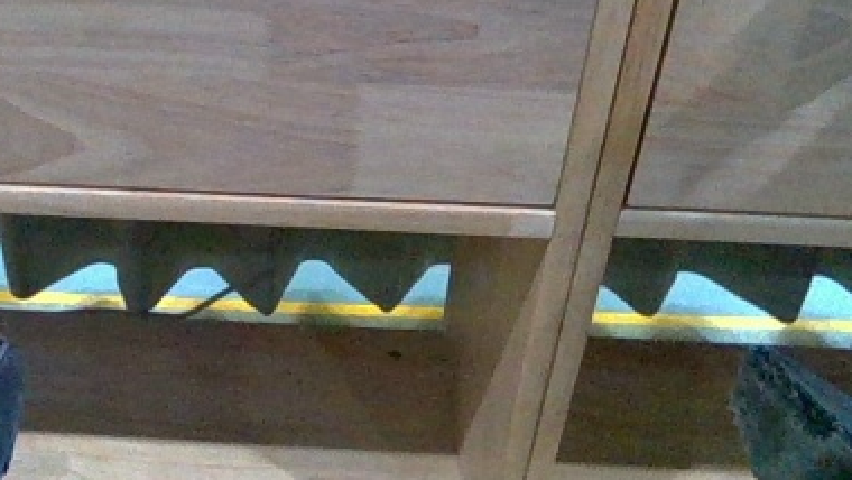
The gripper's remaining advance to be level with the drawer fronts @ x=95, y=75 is 13.7 inches.
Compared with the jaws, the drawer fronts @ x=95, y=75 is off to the left.
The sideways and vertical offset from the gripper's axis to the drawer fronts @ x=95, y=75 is 4.3 inches to the left and 4.3 inches down.
